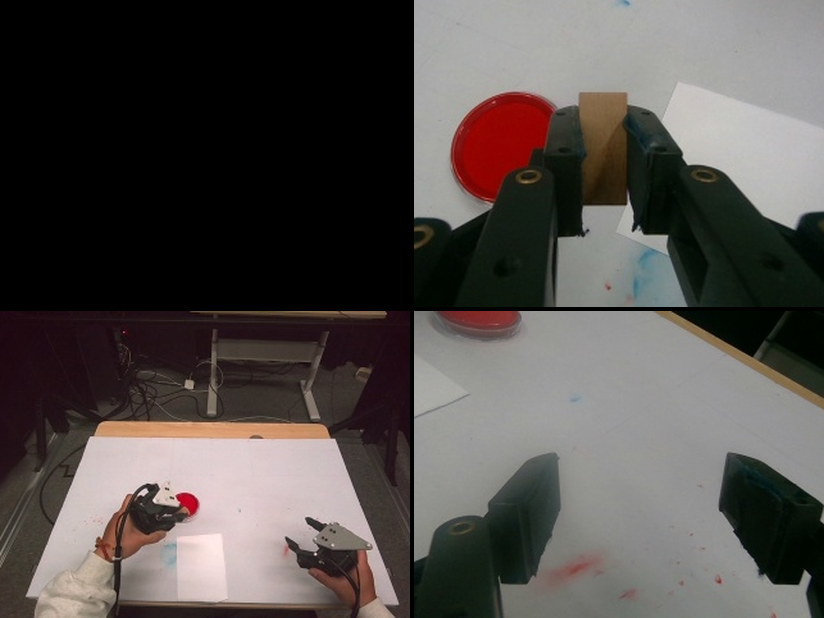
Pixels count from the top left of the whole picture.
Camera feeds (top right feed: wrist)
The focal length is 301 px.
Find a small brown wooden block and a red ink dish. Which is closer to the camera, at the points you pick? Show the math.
Small brown wooden block: at (603, 147), depth ≈ 10.2 cm
Red ink dish: at (501, 143), depth ≈ 19.6 cm
Comparison: 10.2 < 19.6
Closer: small brown wooden block
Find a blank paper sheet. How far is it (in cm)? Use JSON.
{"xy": [768, 157], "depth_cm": 18.5}
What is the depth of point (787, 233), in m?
0.070
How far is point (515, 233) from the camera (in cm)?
5.9
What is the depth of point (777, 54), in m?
0.207
